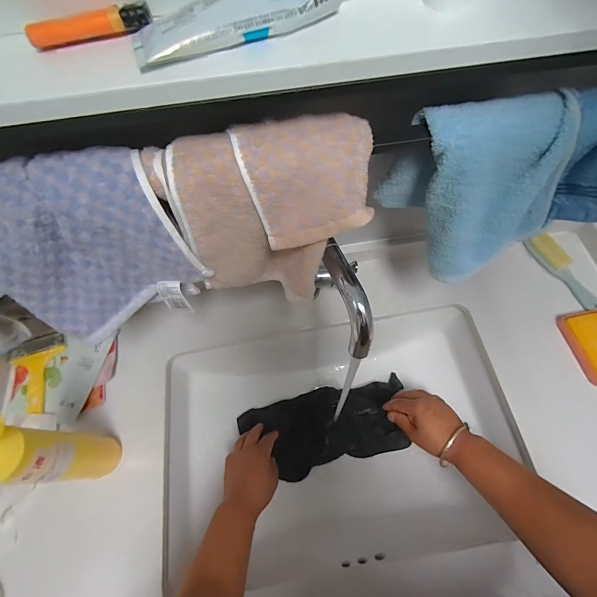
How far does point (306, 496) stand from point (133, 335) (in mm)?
401

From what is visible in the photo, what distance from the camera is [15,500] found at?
468 mm

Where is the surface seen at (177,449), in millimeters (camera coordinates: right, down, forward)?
(-201, 252, 558)

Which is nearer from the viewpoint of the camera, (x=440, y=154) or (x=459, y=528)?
(x=440, y=154)

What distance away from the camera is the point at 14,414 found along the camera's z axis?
0.53m

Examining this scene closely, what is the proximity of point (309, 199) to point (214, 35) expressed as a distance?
0.419 feet

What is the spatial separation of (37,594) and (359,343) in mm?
547

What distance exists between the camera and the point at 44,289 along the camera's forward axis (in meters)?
0.32

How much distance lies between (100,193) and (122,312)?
0.473 feet

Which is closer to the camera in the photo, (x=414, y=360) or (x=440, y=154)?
(x=440, y=154)

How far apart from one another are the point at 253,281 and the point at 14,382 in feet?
1.51

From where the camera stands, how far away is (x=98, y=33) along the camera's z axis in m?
0.23

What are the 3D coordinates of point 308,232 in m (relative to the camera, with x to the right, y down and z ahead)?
(0.009, -0.060, 0.304)

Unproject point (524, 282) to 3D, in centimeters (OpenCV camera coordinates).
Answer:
(39.5, -2.9, 58.6)

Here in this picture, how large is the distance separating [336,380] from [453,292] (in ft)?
0.91

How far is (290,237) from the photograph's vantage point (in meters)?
0.31

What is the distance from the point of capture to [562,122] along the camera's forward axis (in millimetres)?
280

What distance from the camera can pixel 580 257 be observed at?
620 millimetres

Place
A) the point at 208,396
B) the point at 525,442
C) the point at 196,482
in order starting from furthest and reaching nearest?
the point at 208,396
the point at 196,482
the point at 525,442

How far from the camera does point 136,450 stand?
543 mm

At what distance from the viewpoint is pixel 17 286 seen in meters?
0.30

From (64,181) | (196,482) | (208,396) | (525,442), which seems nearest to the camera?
(64,181)

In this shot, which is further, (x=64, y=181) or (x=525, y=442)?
(x=525, y=442)
